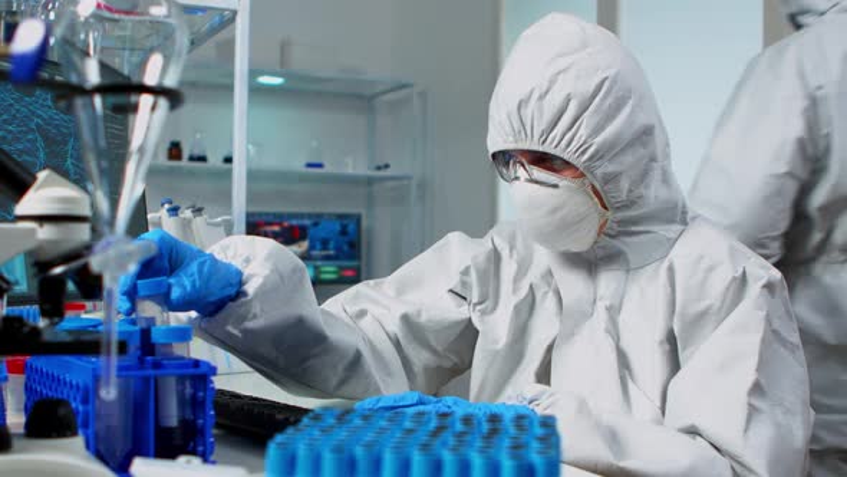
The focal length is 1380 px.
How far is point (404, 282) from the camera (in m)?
2.332
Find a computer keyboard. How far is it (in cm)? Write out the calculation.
Location: (254, 414)
Opposite edges: (216, 408), (299, 421)
Span in pixels = √((299 − 216)² + (421 − 408)²) = 84 px
True span ≈ 10.3 cm
Distance = focal length × true span / span in pixels = 1380 × 10.3 / 84 = 169.2 cm
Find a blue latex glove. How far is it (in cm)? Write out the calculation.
Location: (437, 404)
Opposite edges: (356, 403), (533, 411)
Span in pixels = √((533 − 356)² + (411 − 403)²) = 177 px
True span ≈ 20.9 cm
Distance = focal length × true span / span in pixels = 1380 × 20.9 / 177 = 162.9 cm
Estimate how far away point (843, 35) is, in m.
2.306
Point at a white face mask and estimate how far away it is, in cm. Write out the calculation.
Location: (560, 214)
Opposite edges: (514, 200), (599, 226)
Span in pixels = √((599 − 514)² + (226 − 200)²) = 89 px
True span ≈ 13.2 cm
Distance = focal length × true span / span in pixels = 1380 × 13.2 / 89 = 204.7 cm
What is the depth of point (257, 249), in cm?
198.9
